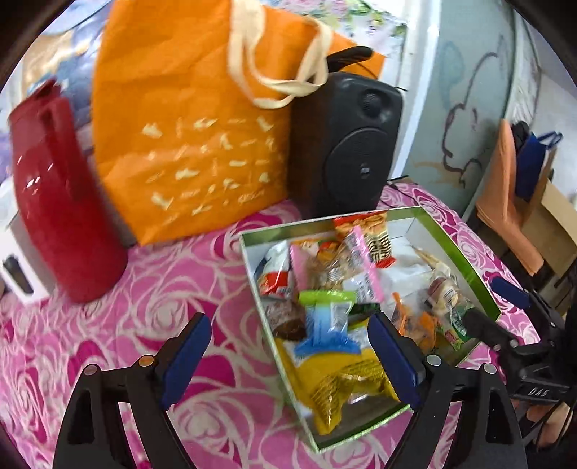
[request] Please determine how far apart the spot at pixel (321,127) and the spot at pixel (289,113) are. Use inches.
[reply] Looks like 3.5 in.
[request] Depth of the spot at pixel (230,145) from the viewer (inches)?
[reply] That's 9.8 in.
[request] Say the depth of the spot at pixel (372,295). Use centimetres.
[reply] Somewhere near 19.9 cm.
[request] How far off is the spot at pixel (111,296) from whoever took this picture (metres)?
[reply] Maybe 0.221 m.
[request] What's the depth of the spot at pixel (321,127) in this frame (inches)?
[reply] 8.7 in from the camera.
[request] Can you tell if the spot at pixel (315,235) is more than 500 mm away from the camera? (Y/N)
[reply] N
